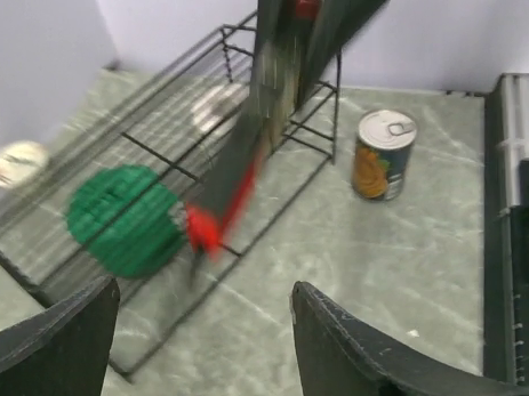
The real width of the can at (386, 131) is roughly seven centimetres.
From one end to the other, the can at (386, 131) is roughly twelve centimetres.
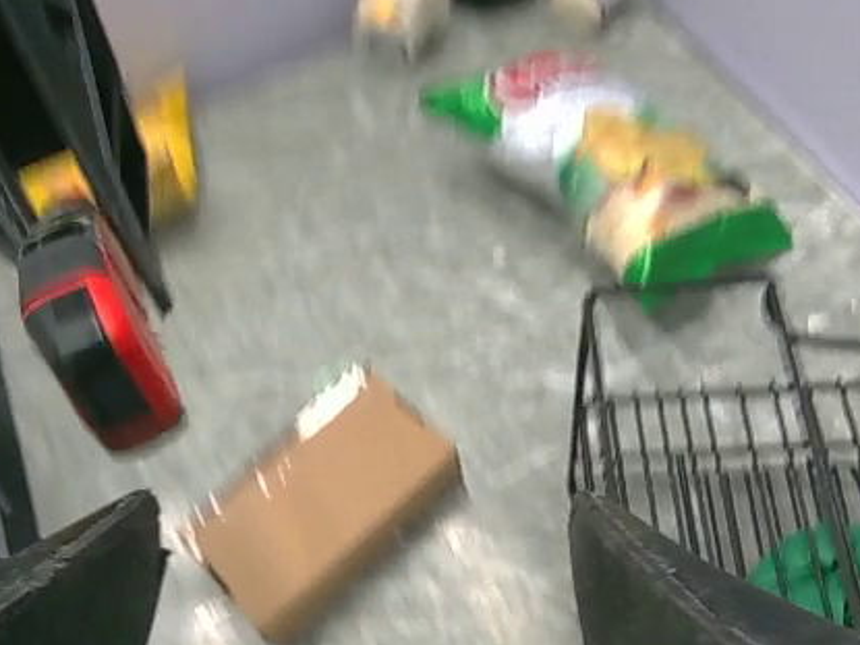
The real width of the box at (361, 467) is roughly eleven centimetres.
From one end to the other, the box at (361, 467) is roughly eighteen centimetres.
